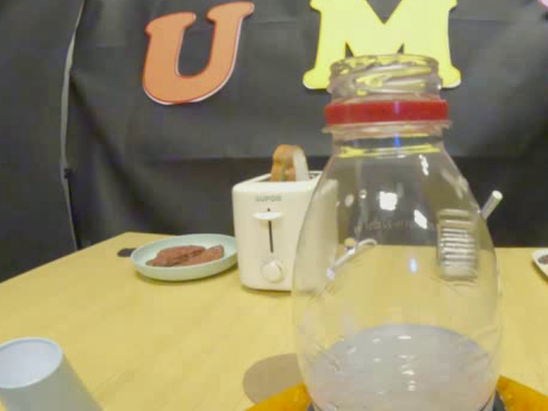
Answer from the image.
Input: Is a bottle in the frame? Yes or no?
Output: Yes
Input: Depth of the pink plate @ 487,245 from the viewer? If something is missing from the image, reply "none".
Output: none
